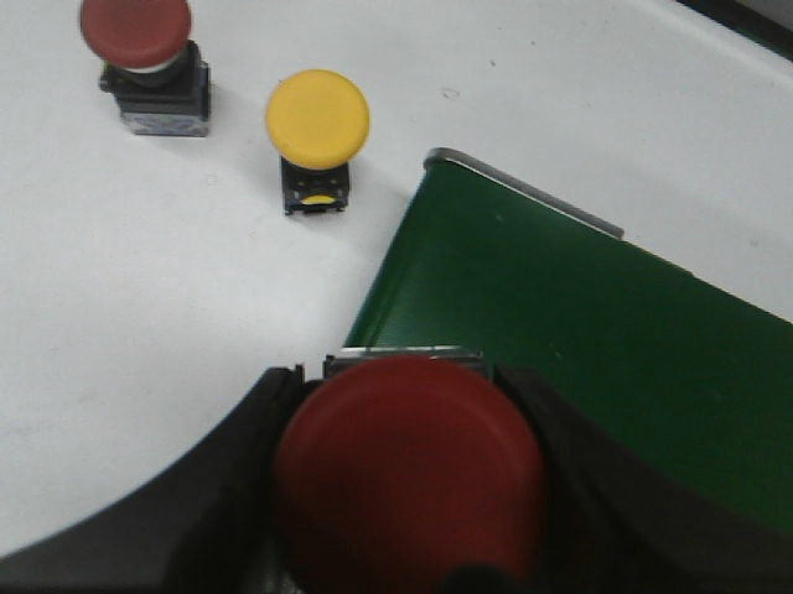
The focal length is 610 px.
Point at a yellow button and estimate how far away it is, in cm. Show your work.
Position in the image: (317, 111)
Edges: (265, 119), (368, 119)
Span in pixels = 368 - 265 = 103 px
True span: about 3.7 cm
Depth = focal length * true span / span in pixels = 610 * 3.7 / 103 = 21.9 cm
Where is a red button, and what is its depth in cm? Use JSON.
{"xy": [136, 34], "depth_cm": 21.9}
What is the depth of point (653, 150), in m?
0.329
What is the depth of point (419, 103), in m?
0.313
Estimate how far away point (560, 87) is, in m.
0.328
